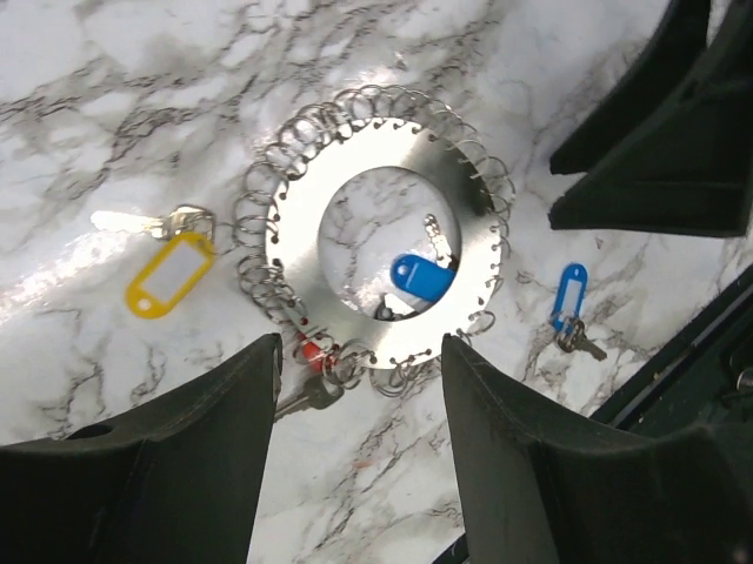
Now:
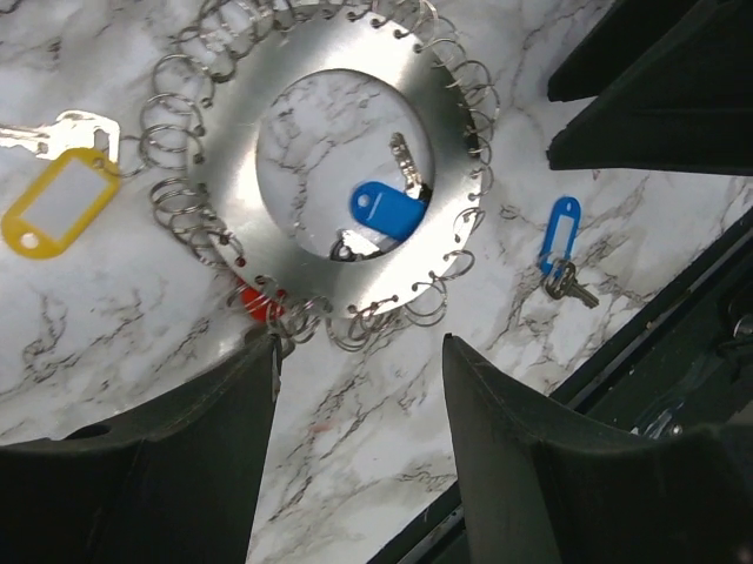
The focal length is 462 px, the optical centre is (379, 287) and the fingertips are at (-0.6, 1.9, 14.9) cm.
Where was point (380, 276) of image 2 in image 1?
[416, 333]
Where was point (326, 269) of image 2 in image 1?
[371, 327]
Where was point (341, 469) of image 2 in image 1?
[379, 502]
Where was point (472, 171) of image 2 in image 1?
[493, 245]
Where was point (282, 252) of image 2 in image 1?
[336, 312]
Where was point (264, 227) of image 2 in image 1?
[322, 292]
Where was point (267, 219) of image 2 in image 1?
[325, 285]
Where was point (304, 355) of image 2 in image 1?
[351, 399]
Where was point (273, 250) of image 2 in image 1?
[329, 311]
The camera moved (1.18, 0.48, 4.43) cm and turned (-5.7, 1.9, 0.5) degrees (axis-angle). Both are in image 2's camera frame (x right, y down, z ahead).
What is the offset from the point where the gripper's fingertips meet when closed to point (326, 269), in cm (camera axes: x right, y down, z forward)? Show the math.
Match in image 1: (371, 327)
Lens distortion: small
With the camera's turn undone = (371, 327) rotated by (5.7, -1.9, -0.5) degrees = (356, 281)
Shift in x = 356 - 326 = 30 px
Pixels from centre = 356 - 379 = -23 px
Depth = (focal length * move right - pixels from centre * move ahead) / shift = (462 * 1.18 - (-23) * 4.43) / 30 = (545.16 - (-101.89)) / 30 = 647.05 / 30 = 21.6 cm
Right of the camera = (x - centre x) * depth / focal length = (326 - 379) * 21.6 / 462 = -2.5 cm
Down from the camera = (y - centre y) * depth / focal length = (269 - 287) * 21.6 / 462 = -0.8 cm
Offset = (right, down, depth) - fingertips = (-2.5, -0.8, 21.6) - (-0.6, 1.9, 14.9) = (-1.9, -2.7, 6.7) cm
Is that point where the fingertips would close? no
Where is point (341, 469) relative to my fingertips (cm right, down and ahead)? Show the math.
Match in image 1: (379, 502)
Lens distortion: small
With the camera's turn undone = (379, 502) rotated by (5.7, -1.9, -0.5) degrees = (366, 449)
Shift in x = 366 - 341 = 25 px
Pixels from centre = 366 - 379 = -13 px
Depth = (focal length * move right - pixels from centre * move ahead) / shift = (462 * 1.18 - (-13) * 4.43) / 25 = (545.16 - (-57.59)) / 25 = 602.75 / 25 = 24.1 cm
Right of the camera = (x - centre x) * depth / focal length = (341 - 379) * 24.1 / 462 = -2.0 cm
Down from the camera = (y - centre y) * depth / focal length = (469 - 287) * 24.1 / 462 = 9.5 cm
Offset = (right, down, depth) - fingertips = (-2.0, 9.5, 24.1) - (-0.6, 1.9, 14.9) = (-1.4, 7.6, 9.2) cm
Is that point where the fingertips would close? no
